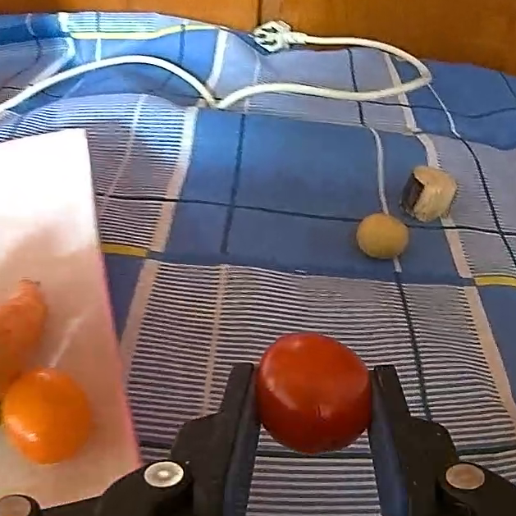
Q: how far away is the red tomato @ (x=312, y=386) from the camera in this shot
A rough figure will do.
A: 11 cm.
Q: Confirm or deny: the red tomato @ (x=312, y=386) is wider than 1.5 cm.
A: Yes.
